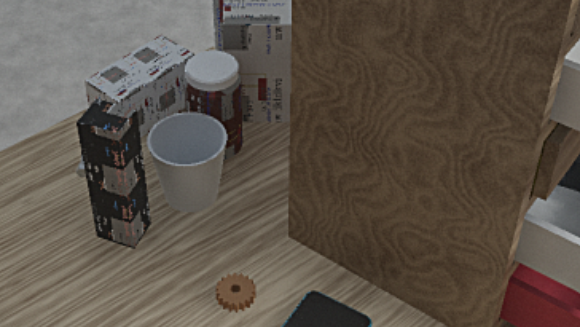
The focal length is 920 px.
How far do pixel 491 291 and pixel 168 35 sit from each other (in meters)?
1.663

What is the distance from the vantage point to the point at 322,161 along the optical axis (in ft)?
2.986

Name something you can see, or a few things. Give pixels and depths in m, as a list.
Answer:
- box (260, 51): 1.079 m

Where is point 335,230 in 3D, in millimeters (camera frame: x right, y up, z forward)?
(46, -68, 962)

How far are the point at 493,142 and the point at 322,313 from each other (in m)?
0.277

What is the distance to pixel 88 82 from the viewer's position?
3.582 ft

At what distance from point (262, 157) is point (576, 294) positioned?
0.383 meters

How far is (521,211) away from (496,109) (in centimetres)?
10.5

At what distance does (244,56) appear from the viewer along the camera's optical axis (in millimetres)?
1083

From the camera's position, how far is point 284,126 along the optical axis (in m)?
1.151

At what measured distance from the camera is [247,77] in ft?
3.626

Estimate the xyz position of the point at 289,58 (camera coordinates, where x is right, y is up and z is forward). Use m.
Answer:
(-0.001, 0.124, 1.086)

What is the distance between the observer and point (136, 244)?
3.299ft

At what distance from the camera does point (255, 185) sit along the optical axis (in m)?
1.076

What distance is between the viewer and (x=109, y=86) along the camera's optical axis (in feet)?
3.561
